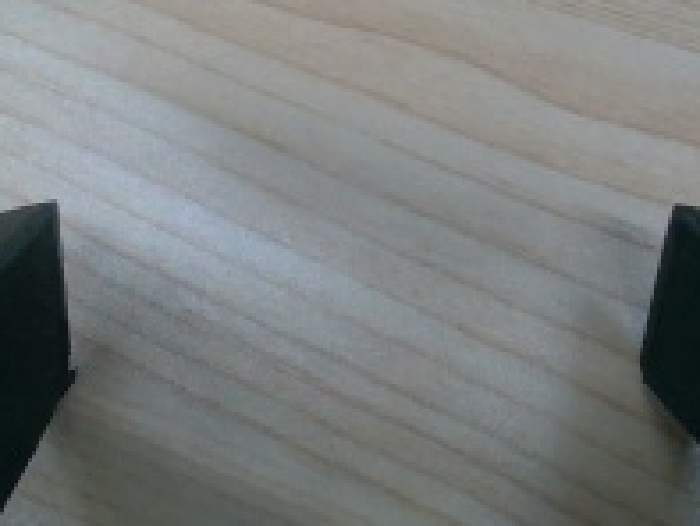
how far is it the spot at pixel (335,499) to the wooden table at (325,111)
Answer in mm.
59
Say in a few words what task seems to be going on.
No clear task; open gripper, nothing held
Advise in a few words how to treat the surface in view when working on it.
Avoid scratching or scraping the wood
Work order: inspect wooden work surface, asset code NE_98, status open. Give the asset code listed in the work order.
NE_98
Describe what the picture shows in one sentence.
Two dark gripper fingers stand apart at the left and right edges over a bare, light wooden surface with diagonal grain lines.
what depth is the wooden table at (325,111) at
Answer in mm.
122
